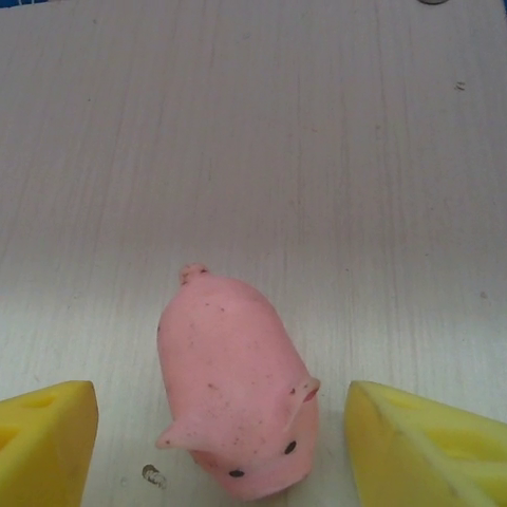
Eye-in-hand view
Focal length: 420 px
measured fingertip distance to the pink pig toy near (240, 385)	21 mm
